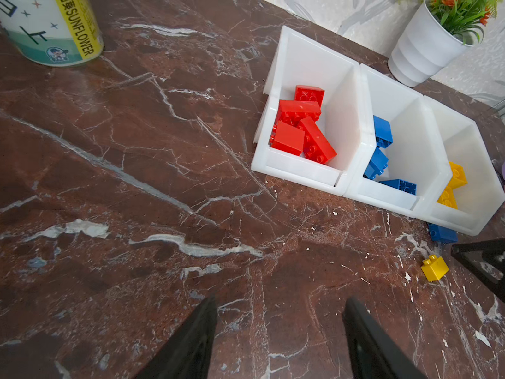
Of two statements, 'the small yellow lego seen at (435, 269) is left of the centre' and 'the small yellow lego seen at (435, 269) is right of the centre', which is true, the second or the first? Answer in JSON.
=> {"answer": "the second"}
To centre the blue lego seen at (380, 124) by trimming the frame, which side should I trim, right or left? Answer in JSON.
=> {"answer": "left"}
